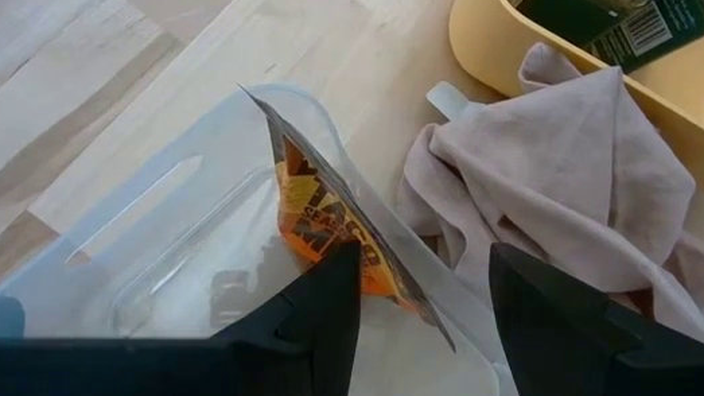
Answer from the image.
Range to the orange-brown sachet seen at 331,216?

around 6.3 inches

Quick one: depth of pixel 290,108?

around 9.1 inches

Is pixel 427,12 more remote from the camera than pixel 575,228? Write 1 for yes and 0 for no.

1

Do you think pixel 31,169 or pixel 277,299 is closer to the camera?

pixel 277,299

